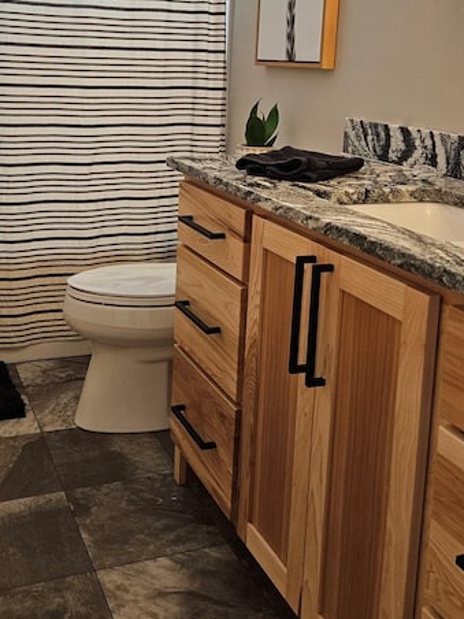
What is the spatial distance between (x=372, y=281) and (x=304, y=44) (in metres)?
1.34

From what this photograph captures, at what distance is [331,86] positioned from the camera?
2279 millimetres

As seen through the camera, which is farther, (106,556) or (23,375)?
(23,375)

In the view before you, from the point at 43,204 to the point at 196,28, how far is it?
88 cm

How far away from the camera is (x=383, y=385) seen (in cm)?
124

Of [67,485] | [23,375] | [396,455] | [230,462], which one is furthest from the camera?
[23,375]

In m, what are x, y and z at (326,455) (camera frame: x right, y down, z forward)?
(0.16, 0.25, 1.42)

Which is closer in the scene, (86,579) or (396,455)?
(396,455)

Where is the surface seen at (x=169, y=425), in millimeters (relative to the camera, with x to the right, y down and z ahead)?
(-206, 370, 2588)

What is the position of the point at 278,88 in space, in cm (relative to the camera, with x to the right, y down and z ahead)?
(16, -75, 258)

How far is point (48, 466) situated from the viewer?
232cm

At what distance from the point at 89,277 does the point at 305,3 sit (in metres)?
1.09

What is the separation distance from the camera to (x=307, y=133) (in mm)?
2425

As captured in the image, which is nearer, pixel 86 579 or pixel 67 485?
pixel 86 579

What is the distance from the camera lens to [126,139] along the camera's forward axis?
9.52 ft

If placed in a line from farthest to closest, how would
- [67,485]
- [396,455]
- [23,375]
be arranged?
[23,375] → [67,485] → [396,455]

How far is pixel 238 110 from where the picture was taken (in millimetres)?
2891

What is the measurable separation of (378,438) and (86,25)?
2052 mm

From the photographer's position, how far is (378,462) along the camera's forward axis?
4.18ft

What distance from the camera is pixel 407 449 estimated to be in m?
1.18

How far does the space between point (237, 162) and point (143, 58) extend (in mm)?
1166

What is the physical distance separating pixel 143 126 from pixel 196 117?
215 mm

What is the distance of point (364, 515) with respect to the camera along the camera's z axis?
1.32m
